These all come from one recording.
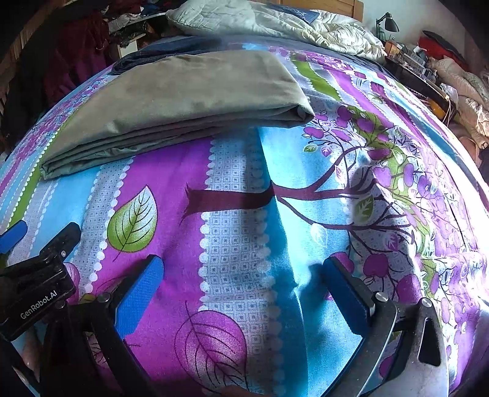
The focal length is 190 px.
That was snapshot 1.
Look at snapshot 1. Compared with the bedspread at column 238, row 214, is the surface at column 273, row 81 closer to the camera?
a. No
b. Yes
a. No

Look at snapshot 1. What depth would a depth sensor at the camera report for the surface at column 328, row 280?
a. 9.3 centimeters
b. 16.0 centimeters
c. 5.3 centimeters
a. 9.3 centimeters

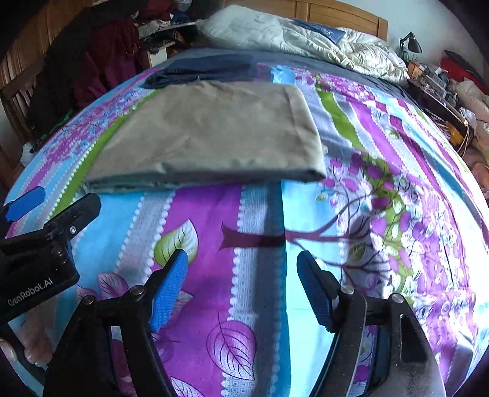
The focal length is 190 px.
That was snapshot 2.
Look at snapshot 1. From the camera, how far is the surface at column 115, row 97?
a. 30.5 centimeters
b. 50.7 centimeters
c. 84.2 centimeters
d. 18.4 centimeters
d. 18.4 centimeters

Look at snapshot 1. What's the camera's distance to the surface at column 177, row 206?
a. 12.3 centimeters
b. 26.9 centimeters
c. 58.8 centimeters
a. 12.3 centimeters

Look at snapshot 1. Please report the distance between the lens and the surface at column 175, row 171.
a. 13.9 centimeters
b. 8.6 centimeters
a. 13.9 centimeters

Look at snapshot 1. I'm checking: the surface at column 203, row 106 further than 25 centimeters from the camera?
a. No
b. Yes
a. No

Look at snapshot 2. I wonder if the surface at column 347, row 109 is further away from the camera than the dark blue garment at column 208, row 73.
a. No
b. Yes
a. No

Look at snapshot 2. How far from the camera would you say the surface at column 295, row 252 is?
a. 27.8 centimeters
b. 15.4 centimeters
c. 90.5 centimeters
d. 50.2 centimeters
b. 15.4 centimeters

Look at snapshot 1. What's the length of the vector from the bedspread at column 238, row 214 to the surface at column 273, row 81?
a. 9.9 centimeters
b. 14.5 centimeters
b. 14.5 centimeters

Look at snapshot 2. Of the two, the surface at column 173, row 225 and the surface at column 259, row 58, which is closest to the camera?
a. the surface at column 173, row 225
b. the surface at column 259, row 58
a. the surface at column 173, row 225

